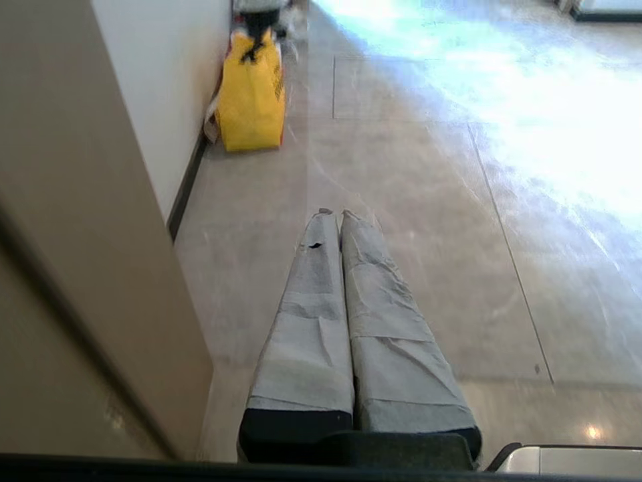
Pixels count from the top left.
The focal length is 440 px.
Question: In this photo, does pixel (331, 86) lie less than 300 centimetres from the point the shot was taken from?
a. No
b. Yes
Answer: b

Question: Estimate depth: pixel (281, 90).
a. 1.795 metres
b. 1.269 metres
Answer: b

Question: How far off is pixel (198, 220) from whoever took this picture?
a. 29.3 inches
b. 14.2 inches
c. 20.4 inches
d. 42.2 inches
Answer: d

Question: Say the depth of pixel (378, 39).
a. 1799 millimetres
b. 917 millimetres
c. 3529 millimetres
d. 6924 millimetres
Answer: a

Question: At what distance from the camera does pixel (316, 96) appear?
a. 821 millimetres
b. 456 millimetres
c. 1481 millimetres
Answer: c

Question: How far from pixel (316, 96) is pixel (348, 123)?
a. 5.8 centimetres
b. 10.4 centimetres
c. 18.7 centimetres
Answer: c

